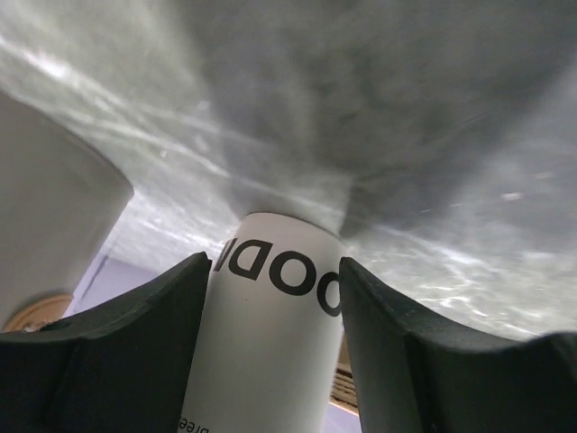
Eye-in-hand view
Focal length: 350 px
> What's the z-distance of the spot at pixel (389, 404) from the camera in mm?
It's about 77 mm away.
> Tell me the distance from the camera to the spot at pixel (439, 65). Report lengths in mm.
Depth: 66 mm.
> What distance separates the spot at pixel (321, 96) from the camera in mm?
Roughly 85 mm.
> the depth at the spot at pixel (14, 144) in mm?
Estimated at 151 mm.
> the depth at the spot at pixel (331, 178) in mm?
Roughly 116 mm from the viewpoint.
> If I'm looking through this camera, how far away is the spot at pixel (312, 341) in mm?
Around 130 mm.
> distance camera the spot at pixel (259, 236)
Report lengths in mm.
I'd say 148 mm.
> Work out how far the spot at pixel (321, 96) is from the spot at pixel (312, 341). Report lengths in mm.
My estimate is 87 mm.
